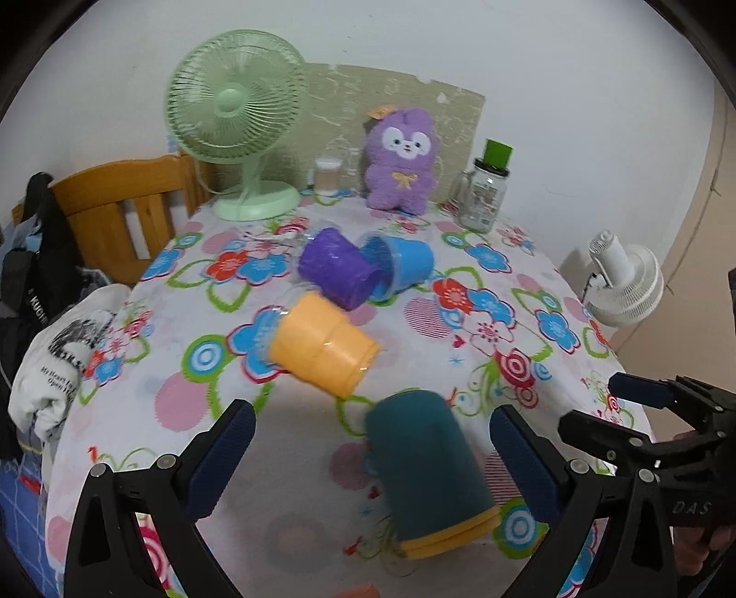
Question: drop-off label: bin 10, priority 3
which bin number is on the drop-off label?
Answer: bin 10

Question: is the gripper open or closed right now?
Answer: open

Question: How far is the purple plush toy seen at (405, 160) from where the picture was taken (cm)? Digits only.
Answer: 45.0

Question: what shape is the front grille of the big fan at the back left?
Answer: It's round.

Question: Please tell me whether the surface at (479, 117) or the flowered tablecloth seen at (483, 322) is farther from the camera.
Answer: surface at (479, 117)

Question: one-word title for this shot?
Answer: Tabletop

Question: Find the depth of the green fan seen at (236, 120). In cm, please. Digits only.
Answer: 27.7

